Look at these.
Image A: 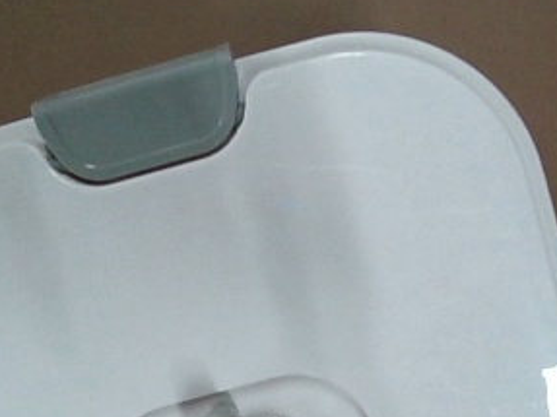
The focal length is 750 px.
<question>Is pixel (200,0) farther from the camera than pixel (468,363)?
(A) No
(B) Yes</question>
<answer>B</answer>
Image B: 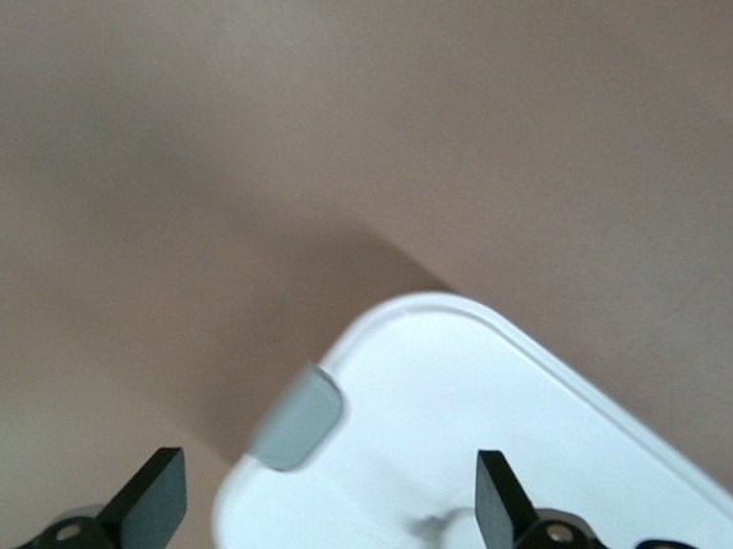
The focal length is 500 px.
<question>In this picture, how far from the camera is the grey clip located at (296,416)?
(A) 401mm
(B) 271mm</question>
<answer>B</answer>
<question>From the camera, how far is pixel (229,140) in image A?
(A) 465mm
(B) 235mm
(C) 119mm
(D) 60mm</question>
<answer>B</answer>
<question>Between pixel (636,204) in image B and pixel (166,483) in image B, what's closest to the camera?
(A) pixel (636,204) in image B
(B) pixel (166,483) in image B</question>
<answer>B</answer>
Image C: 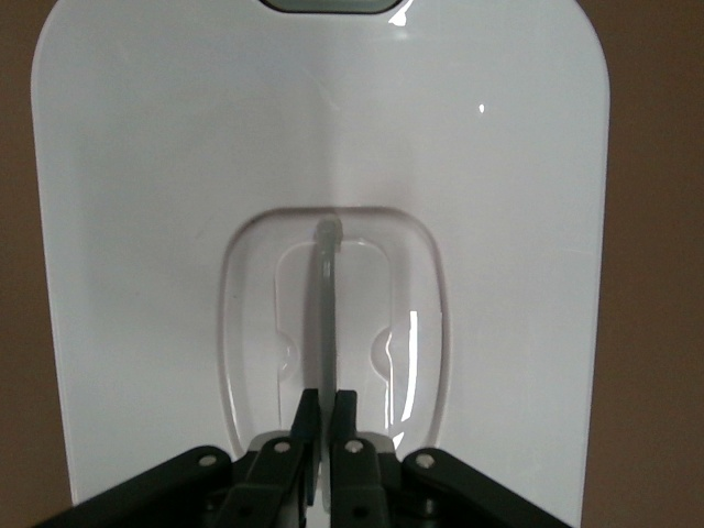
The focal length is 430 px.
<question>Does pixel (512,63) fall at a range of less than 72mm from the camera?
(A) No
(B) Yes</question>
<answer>A</answer>
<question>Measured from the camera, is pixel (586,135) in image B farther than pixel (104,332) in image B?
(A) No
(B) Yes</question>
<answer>A</answer>
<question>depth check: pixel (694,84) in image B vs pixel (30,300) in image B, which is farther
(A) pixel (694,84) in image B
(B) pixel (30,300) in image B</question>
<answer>B</answer>
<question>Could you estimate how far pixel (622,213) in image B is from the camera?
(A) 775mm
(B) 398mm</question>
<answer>B</answer>
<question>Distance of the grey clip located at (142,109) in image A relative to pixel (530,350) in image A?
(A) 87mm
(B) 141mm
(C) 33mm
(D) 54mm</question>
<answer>B</answer>
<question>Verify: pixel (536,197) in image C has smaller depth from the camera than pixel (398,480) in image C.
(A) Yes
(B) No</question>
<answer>B</answer>
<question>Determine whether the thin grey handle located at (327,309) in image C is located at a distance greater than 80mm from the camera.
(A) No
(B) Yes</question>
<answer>B</answer>
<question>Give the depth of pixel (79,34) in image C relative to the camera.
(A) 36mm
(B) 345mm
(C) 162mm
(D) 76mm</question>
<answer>C</answer>
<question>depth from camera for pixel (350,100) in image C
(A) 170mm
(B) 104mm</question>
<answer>A</answer>
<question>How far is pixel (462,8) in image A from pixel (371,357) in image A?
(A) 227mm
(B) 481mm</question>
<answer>A</answer>
